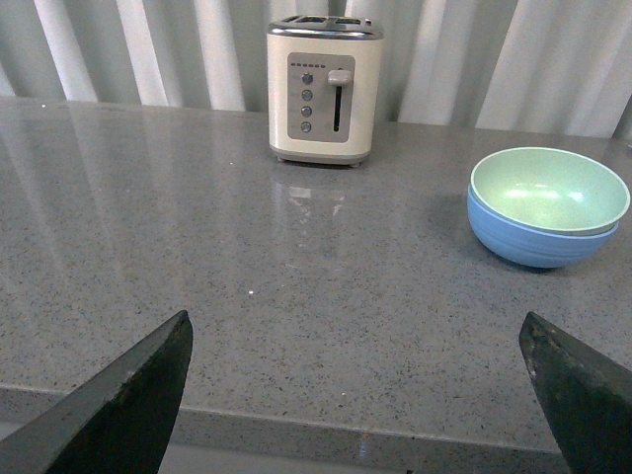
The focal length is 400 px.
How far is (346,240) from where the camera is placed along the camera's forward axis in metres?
0.415

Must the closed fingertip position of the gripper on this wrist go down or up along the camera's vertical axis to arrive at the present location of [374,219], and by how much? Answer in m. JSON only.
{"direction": "up", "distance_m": 0.048}

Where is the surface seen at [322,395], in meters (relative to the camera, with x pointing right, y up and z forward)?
(0.004, -0.099, 0.255)

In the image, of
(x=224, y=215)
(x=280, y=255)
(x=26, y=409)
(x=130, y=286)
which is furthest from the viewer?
(x=224, y=215)

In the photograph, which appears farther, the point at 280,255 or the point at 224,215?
the point at 224,215

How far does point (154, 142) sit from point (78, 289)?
38.3 cm

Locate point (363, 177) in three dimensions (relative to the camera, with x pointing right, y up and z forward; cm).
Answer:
(6.8, 9.2, 55.5)

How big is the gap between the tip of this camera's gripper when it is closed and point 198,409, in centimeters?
18.5

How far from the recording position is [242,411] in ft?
0.803

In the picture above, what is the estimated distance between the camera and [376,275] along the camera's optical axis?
365 millimetres

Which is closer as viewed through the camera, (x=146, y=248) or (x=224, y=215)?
(x=146, y=248)

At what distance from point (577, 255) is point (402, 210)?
187 mm

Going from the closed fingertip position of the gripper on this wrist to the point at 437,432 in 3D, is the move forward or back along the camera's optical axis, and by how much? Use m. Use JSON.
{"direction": "forward", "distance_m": 0.135}

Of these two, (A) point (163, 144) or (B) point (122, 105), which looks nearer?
(A) point (163, 144)

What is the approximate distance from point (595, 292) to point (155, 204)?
1.531 ft

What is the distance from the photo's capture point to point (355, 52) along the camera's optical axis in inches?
18.81

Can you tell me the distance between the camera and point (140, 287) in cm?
33.8

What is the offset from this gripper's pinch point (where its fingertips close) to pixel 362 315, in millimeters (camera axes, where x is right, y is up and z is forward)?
(29, -37, 218)

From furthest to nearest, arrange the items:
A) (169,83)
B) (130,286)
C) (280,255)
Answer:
(169,83), (280,255), (130,286)

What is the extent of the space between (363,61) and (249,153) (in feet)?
0.747

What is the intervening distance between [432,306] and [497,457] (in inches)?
4.89

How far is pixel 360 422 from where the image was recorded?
24.1 centimetres

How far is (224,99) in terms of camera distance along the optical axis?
2.622 ft

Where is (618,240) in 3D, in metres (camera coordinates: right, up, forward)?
(0.334, 0.003, 0.431)

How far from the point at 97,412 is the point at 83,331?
0.270 metres

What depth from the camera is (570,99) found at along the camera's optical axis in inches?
29.72

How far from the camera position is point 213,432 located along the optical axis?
249 mm
